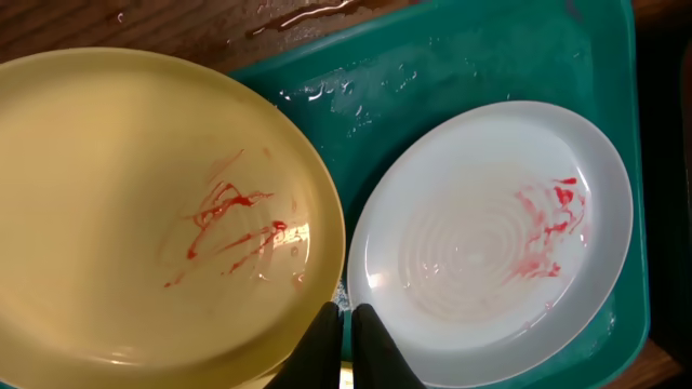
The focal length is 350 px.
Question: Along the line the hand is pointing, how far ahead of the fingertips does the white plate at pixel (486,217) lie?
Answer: 0.121 metres

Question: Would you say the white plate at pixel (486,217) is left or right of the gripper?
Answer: right

